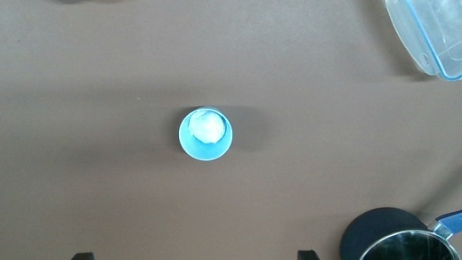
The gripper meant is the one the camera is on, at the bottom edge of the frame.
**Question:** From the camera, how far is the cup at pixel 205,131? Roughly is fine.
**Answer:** Approximately 55 cm.

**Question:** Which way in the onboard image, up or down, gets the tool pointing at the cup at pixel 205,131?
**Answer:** Up.

